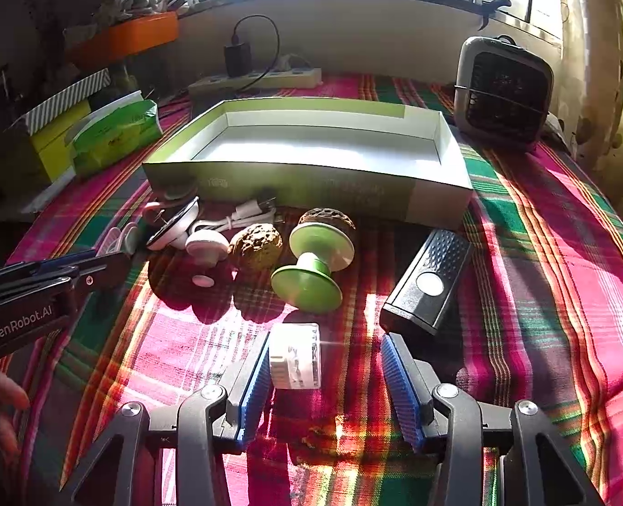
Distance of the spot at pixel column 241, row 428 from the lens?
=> Depth: 6.4 cm.
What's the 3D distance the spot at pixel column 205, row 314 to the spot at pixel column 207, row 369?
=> roughly 3.1 cm
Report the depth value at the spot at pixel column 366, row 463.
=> 8.7 cm, roughly.
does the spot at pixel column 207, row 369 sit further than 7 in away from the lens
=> No.
